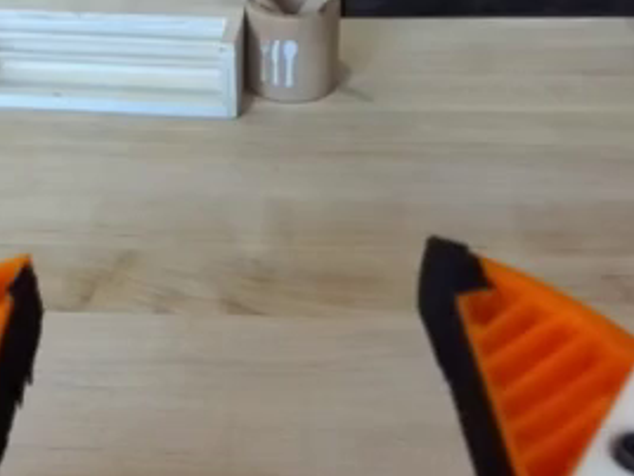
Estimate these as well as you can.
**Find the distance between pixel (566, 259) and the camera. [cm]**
48.6 cm.

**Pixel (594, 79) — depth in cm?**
64.3 cm.

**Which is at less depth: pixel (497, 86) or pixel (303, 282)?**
Pixel (303, 282).

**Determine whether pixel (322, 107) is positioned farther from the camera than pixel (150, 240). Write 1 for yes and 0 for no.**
1

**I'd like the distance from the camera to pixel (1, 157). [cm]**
51.4 cm.

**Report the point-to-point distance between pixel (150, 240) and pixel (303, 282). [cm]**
8.8 cm.

